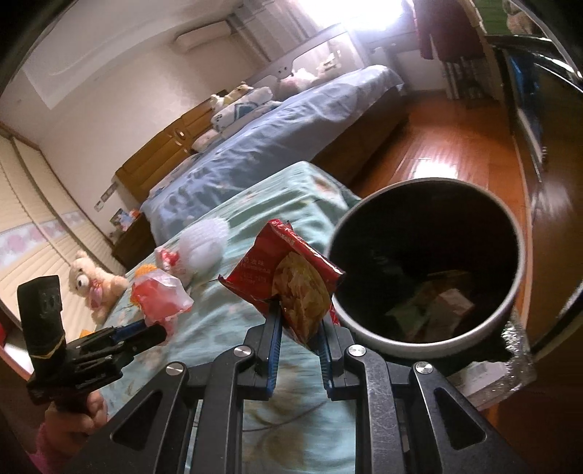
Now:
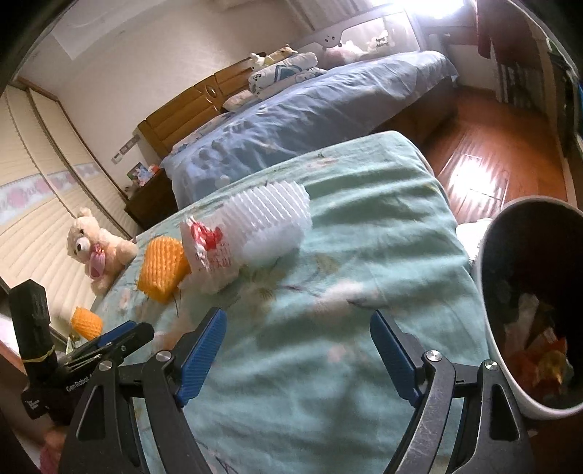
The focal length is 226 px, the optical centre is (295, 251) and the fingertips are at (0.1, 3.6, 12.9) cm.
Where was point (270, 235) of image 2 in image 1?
[202, 250]
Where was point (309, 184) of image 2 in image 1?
[236, 215]
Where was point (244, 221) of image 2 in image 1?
[188, 244]
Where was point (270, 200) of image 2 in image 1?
[202, 229]
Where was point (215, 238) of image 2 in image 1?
[175, 258]
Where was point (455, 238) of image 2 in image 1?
[310, 232]
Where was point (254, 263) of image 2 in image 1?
[198, 270]
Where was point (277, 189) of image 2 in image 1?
[206, 223]
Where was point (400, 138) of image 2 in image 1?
[302, 167]
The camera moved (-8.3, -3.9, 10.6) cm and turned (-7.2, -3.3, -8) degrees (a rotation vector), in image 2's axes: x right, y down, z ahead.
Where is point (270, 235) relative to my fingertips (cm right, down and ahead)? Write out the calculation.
In image 1: (202, 250)
Lens distortion: too large to triangulate
Depth ~ 17.9 cm
Right of the camera = (x - centre x) * depth / focal length = (270 - 295) * 17.9 / 226 = -2.0 cm
Down from the camera = (y - centre y) * depth / focal length = (235 - 251) * 17.9 / 226 = -1.3 cm
From the fingertips = (right, down, depth) - fingertips = (-2.0, -1.3, 17.9) - (0.1, 3.6, 12.9) = (-2.1, -4.9, 5.0) cm
Between the fingers? no
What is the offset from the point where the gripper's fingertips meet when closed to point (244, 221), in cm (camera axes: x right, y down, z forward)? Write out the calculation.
In image 1: (188, 244)
Lens distortion: too large to triangulate
Depth ~ 18.2 cm
Right of the camera = (x - centre x) * depth / focal length = (244 - 295) * 18.2 / 226 = -4.1 cm
Down from the camera = (y - centre y) * depth / focal length = (221 - 251) * 18.2 / 226 = -2.4 cm
From the fingertips = (right, down, depth) - fingertips = (-4.1, -2.4, 18.2) - (0.1, 3.6, 12.9) = (-4.2, -6.0, 5.3) cm
Between the fingers? no
